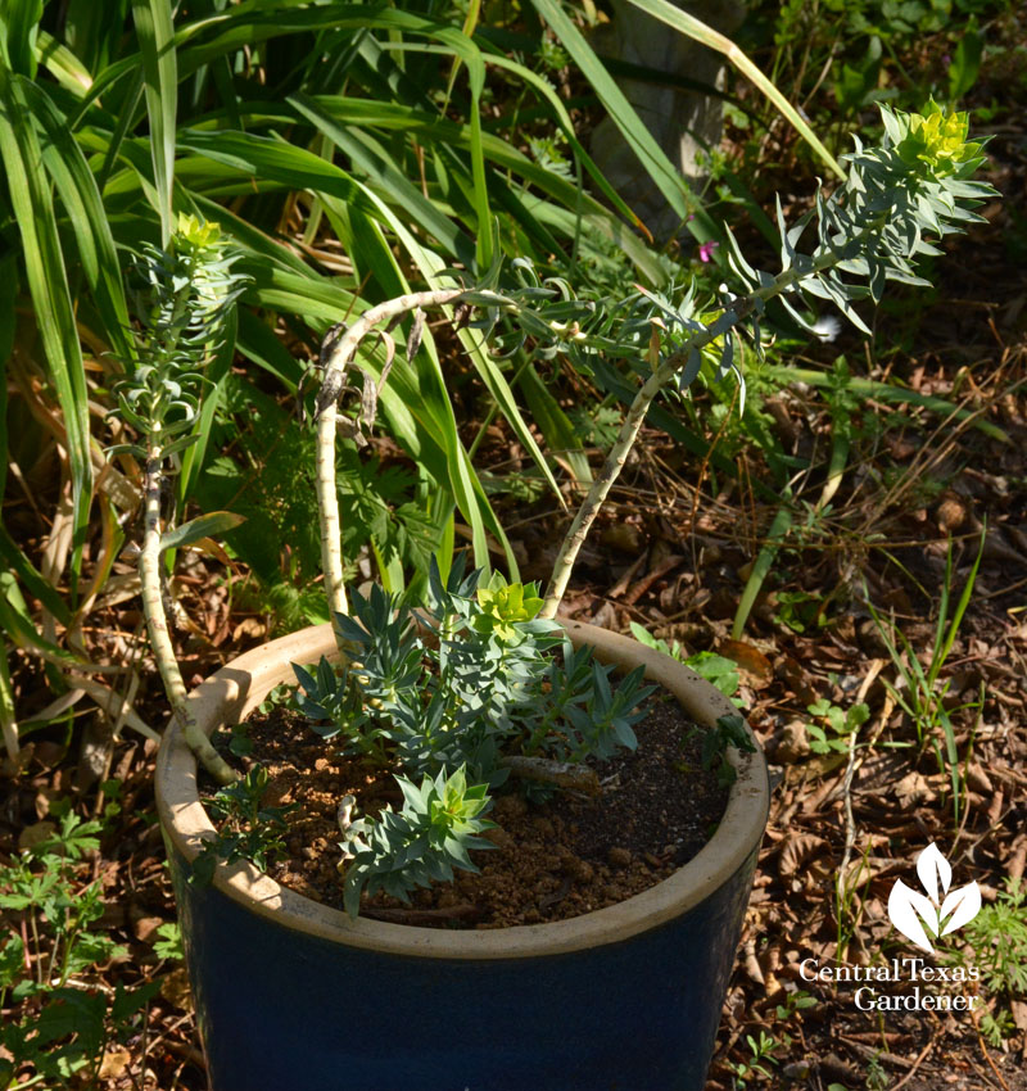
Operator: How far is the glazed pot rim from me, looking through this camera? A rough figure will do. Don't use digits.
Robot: one hundred four centimetres
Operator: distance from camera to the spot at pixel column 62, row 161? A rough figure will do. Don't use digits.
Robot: one hundred thirty centimetres
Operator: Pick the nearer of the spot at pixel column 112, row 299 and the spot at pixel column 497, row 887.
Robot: the spot at pixel column 497, row 887
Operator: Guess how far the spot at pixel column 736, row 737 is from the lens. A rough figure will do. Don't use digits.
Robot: one hundred nineteen centimetres
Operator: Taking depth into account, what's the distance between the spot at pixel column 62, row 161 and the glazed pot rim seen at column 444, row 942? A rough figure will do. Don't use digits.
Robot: sixty-three centimetres
